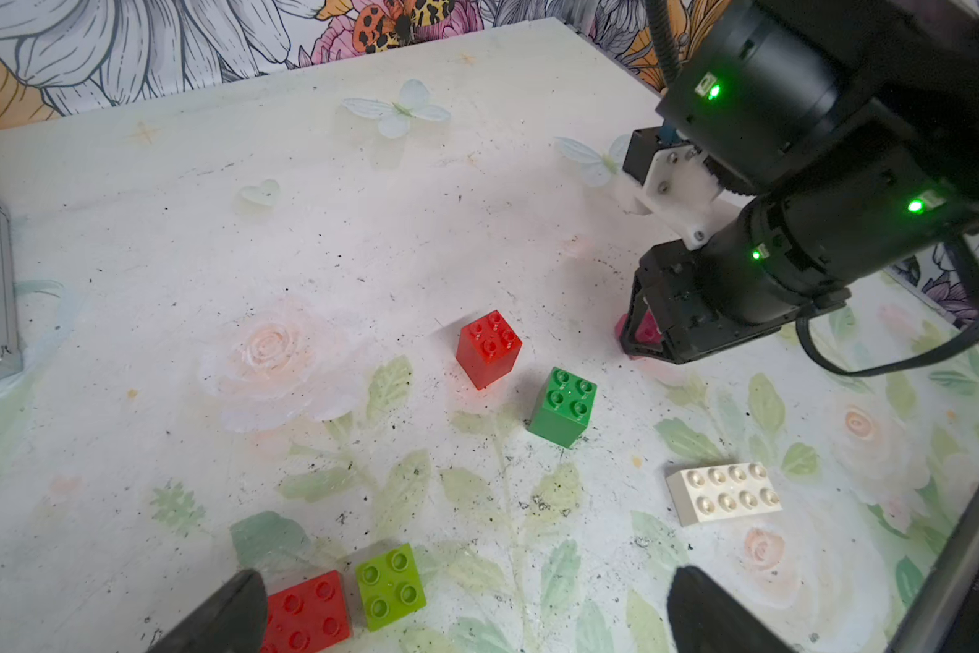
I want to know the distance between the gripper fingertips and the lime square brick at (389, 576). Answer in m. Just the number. 0.146
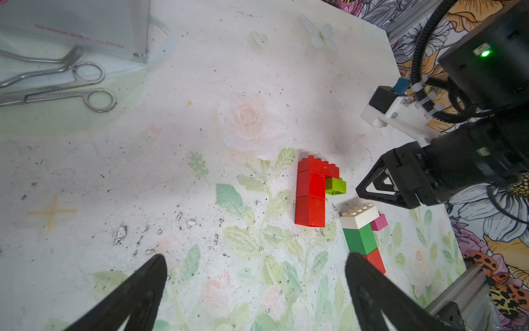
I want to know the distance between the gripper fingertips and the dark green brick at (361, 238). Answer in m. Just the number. 0.274
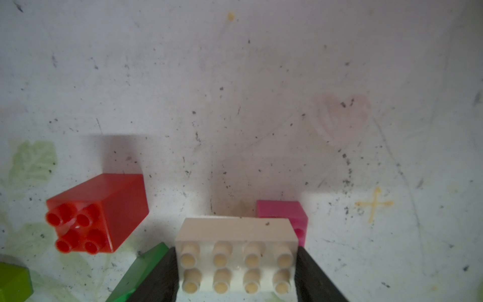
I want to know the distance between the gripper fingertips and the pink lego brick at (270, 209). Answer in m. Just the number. 0.036
